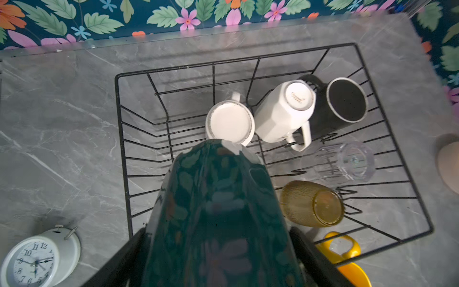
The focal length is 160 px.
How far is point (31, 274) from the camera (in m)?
0.25
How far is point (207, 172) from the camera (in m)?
0.09
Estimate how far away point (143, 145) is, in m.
0.35
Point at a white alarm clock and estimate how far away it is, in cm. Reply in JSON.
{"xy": [42, 260], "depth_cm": 25.6}
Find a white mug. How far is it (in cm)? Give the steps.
Position in the image: (230, 124)
Edges: (208, 112), (254, 121)
Size in the image = √((254 - 208)² + (121 - 112)²) = 47 px
Physical size ≈ 7.6 cm
Distance from the camera = focal length × physical size / size in the image = 160 × 7.6 / 47 = 25.9 cm
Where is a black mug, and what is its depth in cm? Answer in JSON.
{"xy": [341, 103], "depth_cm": 27.3}
